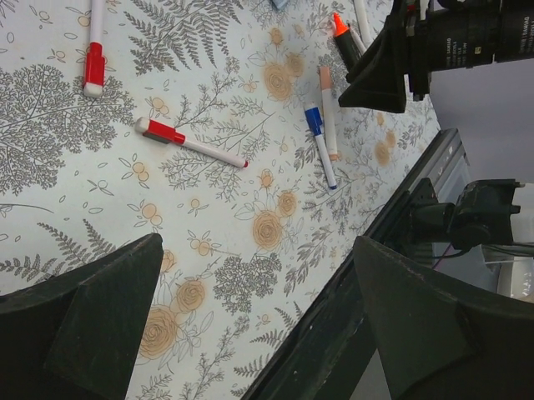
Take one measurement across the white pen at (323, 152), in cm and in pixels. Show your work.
True size: about 11.0 cm
Edge pixels: (309, 104), (335, 189)
Size in the image = sqrt((335 - 309)^2 + (189 - 104)^2) = 89 px
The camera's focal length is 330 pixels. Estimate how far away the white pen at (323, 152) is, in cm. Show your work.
Distance = focal length * true size / size in the image = 330 * 11.0 / 89 = 40.8 cm
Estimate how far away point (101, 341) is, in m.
0.09
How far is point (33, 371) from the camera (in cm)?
6.7
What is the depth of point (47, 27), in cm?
23.6
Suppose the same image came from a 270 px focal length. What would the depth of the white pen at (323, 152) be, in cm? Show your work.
Distance = focal length * true size / size in the image = 270 * 11.0 / 89 = 33.4 cm
